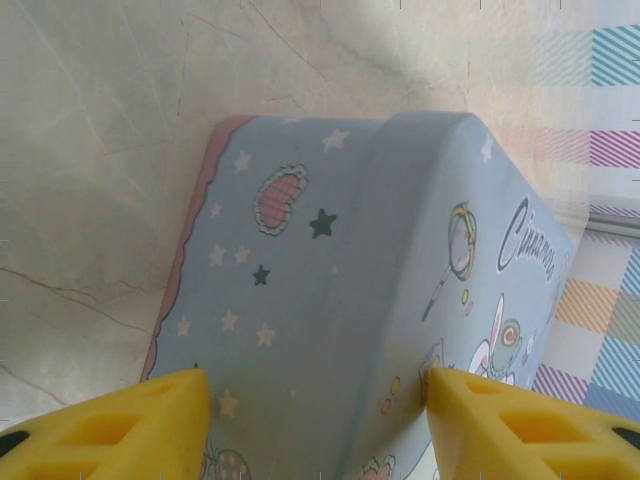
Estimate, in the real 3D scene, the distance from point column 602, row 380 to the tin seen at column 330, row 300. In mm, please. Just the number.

784

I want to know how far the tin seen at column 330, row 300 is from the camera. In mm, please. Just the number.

76

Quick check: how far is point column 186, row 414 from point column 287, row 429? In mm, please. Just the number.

21

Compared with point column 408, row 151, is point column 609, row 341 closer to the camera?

no

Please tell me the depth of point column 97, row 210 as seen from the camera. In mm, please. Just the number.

99

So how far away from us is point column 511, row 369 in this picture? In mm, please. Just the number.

144

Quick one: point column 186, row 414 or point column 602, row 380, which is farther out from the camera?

point column 602, row 380

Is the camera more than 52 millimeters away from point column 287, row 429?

yes

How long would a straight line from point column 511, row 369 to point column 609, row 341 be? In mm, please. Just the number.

699

